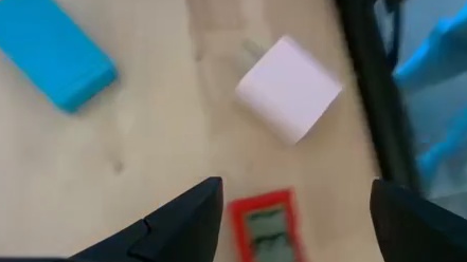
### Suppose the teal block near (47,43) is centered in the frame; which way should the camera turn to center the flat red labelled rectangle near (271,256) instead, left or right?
Right

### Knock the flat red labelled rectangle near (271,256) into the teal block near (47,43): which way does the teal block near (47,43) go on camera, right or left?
Left

